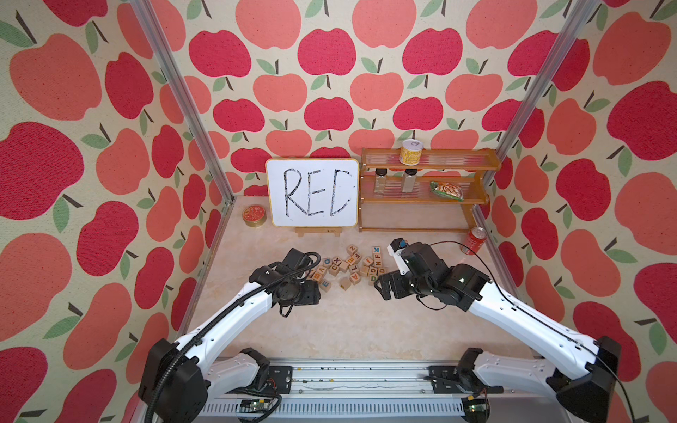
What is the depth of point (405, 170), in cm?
97.2
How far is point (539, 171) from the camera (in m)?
0.864
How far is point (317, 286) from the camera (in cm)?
75.3
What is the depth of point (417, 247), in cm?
57.5
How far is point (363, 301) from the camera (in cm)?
91.2
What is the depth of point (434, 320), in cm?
87.5
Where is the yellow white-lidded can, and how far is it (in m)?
(409, 157), 0.903 m
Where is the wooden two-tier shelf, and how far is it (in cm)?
(443, 192), 97.2 cm
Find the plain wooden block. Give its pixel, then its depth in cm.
(346, 282), 94.1 cm
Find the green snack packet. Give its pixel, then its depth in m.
(453, 191), 0.962 m
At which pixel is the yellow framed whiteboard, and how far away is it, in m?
(305, 192), 0.993 m
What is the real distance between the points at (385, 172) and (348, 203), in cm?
18.2
